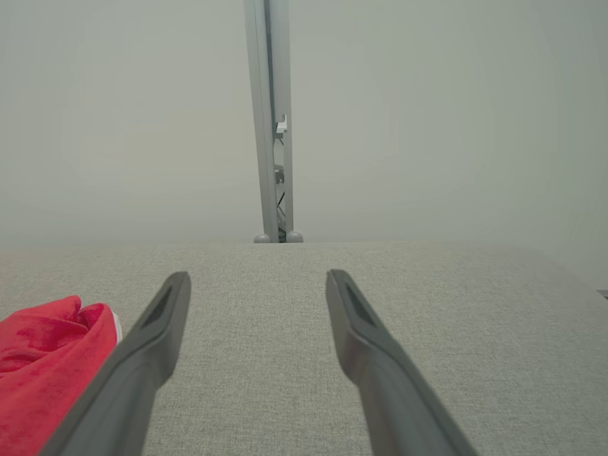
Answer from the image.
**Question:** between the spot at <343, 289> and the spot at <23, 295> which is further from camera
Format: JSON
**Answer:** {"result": "spot at <23, 295>"}

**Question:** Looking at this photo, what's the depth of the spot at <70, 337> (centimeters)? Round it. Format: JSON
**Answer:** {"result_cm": 22}

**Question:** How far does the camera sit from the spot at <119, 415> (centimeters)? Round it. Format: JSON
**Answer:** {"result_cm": 5}

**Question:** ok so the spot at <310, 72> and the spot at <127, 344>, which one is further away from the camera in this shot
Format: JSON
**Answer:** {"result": "spot at <310, 72>"}

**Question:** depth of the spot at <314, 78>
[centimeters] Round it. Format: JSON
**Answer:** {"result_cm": 66}

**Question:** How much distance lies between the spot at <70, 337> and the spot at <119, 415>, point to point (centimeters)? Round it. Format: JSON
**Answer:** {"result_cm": 22}

